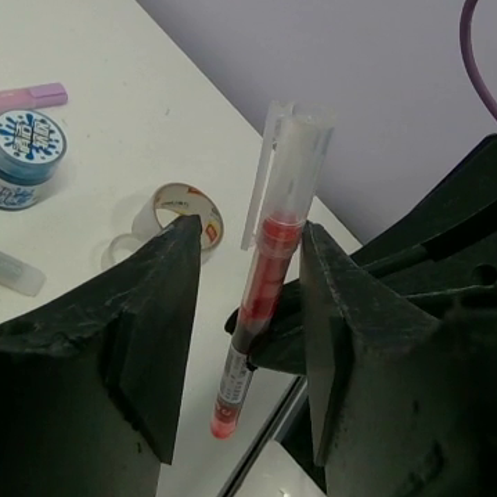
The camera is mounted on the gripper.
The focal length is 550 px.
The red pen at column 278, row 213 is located 1.5 cm from the end effector's fingertips.
